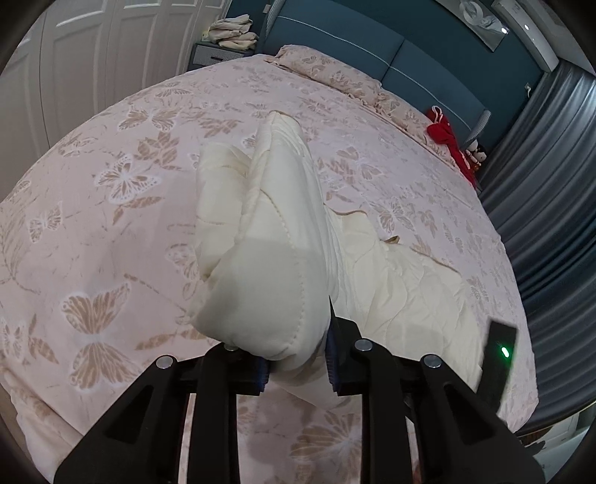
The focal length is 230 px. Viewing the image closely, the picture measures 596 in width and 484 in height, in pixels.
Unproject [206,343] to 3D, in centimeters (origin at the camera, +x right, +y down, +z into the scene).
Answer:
(-9.7, 10.8, 21.4)

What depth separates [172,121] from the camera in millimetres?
398

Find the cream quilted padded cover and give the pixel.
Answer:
(268, 238)

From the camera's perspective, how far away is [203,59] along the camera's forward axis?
1.20 metres

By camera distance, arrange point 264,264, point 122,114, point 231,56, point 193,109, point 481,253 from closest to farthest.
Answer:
point 264,264 < point 122,114 < point 193,109 < point 481,253 < point 231,56

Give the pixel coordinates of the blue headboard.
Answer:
(373,41)

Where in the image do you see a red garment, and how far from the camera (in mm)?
(445,136), 1191 mm

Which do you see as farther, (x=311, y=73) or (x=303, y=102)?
(x=311, y=73)

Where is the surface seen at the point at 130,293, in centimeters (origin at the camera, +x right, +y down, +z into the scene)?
(-18.7, 5.8, 20.3)

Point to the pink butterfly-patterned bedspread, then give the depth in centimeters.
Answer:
(111,208), 24.3 centimeters

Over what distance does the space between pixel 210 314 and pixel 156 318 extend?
0.19m

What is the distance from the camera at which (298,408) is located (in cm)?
20.5

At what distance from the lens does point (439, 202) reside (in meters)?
0.73

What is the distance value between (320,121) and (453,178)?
0.99 metres

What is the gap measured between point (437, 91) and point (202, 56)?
181.9 centimetres

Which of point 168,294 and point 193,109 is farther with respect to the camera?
point 193,109

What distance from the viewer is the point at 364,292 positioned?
0.942ft

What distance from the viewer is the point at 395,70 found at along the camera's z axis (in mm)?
1221

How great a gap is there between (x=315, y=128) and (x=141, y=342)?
67.0 cm

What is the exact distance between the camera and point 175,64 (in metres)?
1.09

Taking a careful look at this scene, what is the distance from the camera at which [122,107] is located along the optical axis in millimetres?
362
